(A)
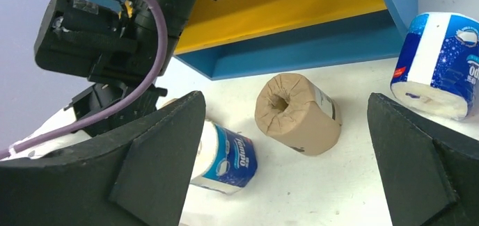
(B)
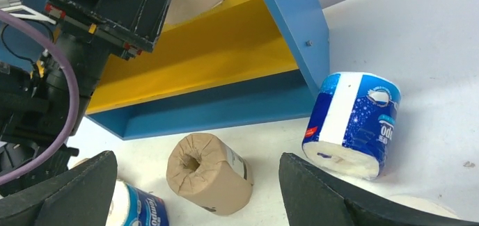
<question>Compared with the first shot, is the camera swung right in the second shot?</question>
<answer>Yes.</answer>
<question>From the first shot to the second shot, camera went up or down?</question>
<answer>Up.</answer>
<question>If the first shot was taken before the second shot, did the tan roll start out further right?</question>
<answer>Yes.</answer>
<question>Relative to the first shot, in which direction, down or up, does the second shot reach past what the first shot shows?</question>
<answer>Up.</answer>
